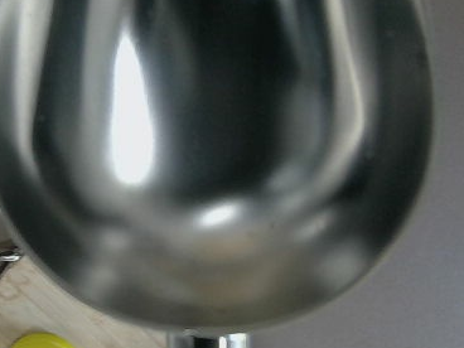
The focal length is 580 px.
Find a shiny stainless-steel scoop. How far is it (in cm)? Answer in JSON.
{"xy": [204, 114], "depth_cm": 11.8}
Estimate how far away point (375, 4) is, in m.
0.12
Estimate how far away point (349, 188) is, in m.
0.12
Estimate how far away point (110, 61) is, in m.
0.12
